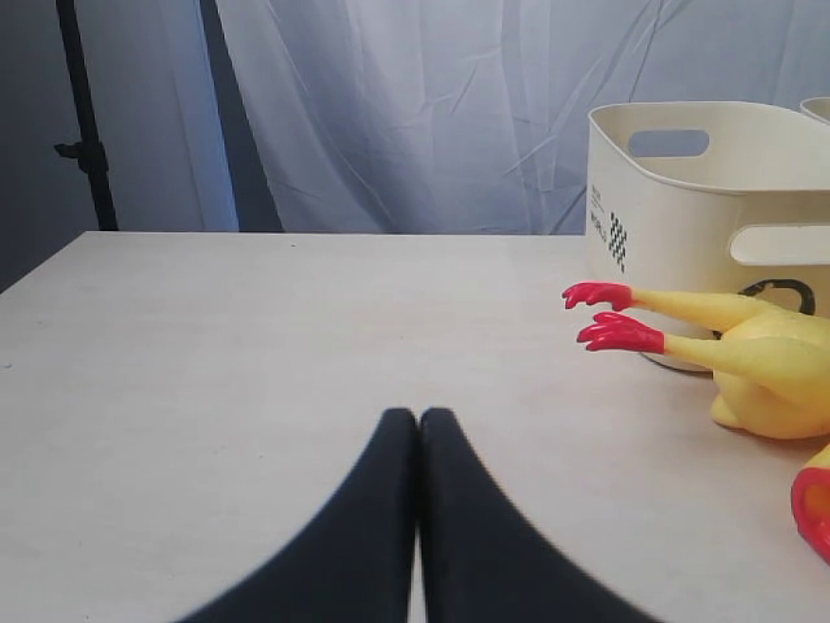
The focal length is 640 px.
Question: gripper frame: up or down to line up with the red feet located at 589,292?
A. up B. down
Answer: B. down

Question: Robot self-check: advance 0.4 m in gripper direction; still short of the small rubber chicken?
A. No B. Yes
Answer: A. No

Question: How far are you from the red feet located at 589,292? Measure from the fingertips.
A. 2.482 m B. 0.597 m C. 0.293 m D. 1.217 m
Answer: C. 0.293 m

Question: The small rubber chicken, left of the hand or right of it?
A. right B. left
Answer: A. right

